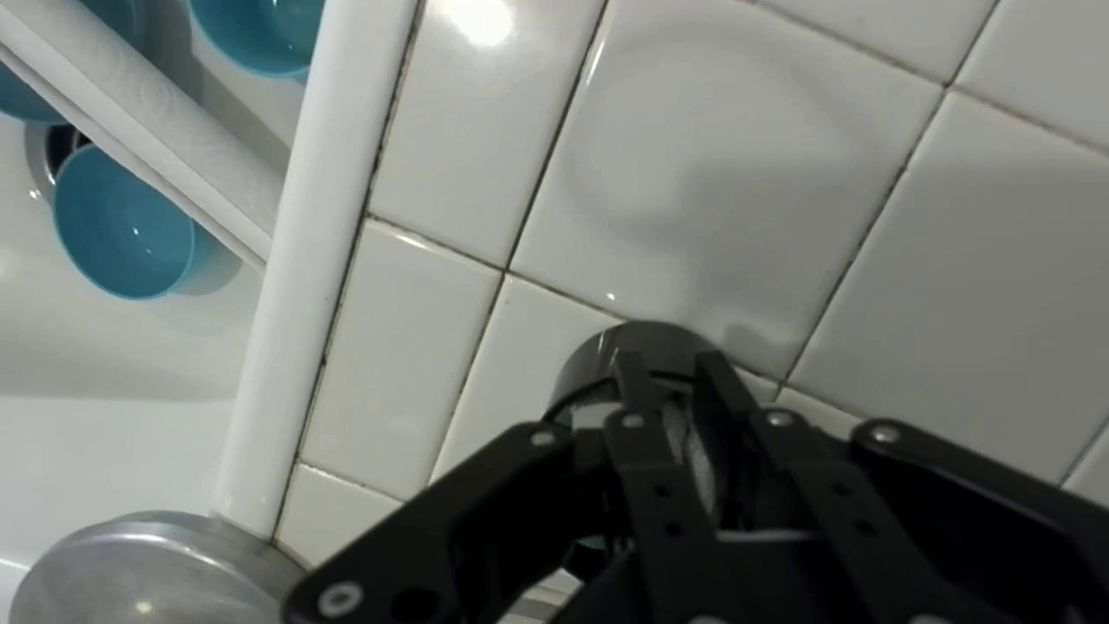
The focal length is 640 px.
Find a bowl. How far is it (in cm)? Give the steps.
Location: (136, 245)
Edge pixels: (86, 276), (152, 188)
Size in the image = √((152 - 86)² + (276 - 188)²) = 110 px
True size ≈ 7.3 cm
Distance from the camera = focal length × true size / size in the image = 640 × 7.3 / 110 = 42.5 cm
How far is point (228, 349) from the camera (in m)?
0.476
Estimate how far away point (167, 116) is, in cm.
42.4
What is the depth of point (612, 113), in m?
0.217
